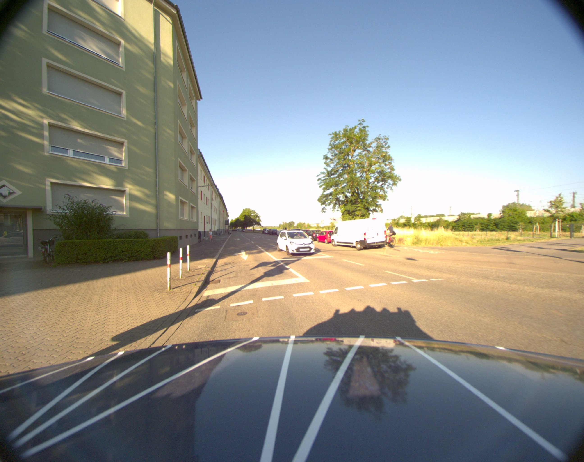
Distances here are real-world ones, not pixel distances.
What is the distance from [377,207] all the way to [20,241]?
30.1 m

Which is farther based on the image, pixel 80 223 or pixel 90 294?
pixel 80 223

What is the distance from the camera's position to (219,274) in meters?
8.28

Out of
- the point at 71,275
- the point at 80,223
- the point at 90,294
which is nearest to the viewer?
the point at 90,294

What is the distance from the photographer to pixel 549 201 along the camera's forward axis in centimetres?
2596

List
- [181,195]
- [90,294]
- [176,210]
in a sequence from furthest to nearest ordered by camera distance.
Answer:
[181,195] > [176,210] > [90,294]

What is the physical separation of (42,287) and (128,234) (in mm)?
5397

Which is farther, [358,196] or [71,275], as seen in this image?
[358,196]

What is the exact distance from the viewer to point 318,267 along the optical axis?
878 cm

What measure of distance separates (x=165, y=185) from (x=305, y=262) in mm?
11503

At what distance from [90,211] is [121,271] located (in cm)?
338

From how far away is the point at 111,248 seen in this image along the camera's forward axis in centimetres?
914

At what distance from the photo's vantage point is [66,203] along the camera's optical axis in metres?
10.7

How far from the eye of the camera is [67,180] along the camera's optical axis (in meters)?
10.5

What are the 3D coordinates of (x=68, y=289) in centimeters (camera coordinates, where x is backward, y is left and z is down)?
(-589, 646, 162)

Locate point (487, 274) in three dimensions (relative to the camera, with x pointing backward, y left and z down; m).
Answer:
(-7.54, -7.14, 1.53)

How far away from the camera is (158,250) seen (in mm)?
10605

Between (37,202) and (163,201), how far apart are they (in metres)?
5.35

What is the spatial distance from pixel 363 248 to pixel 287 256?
7480 mm

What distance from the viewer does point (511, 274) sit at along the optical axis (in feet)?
25.4

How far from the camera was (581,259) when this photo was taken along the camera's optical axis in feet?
32.9

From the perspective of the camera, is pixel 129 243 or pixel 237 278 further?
pixel 129 243

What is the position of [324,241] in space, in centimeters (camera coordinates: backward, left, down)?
(-2339, -359, 90)
